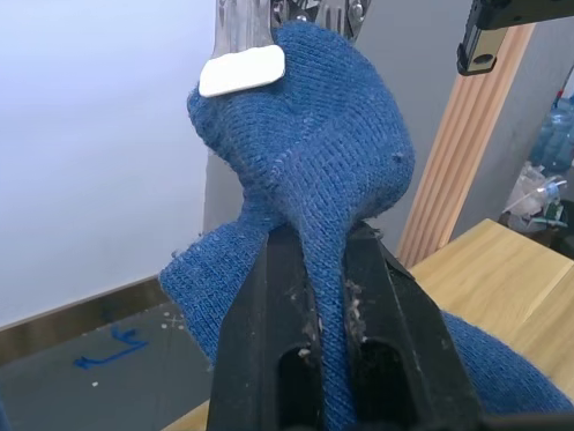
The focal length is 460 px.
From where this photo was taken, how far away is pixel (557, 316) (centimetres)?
40.3 cm.

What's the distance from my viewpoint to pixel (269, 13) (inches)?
4.7 in.

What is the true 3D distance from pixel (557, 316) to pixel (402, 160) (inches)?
15.3 in.

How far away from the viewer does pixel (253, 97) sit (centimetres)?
10.2 cm.

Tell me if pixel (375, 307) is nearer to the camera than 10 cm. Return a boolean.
True

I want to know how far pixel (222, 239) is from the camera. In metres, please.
0.108 m.

